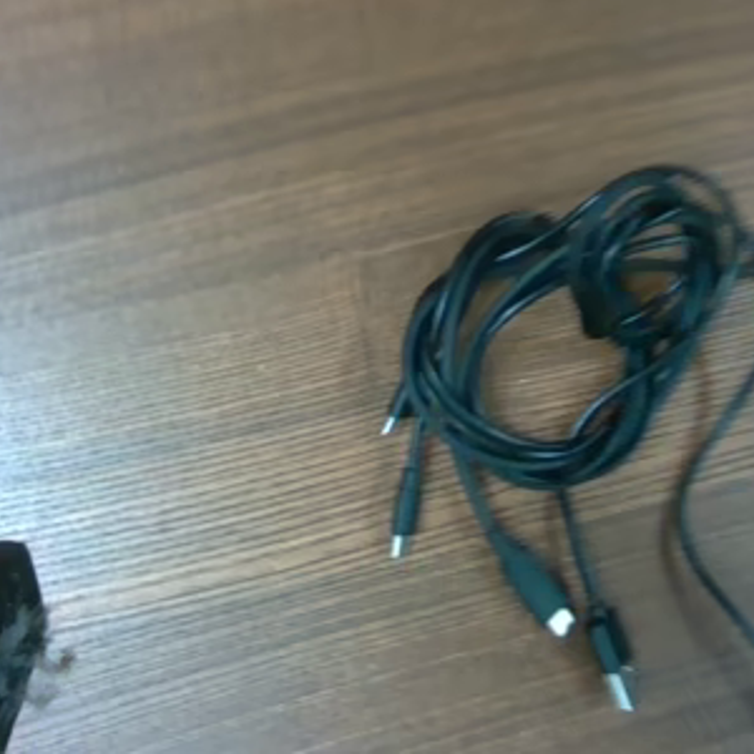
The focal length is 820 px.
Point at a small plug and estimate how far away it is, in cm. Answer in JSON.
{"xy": [604, 629], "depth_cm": 25.8}
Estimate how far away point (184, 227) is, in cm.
28.1
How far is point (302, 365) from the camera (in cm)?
27.6
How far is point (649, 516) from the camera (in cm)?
27.6
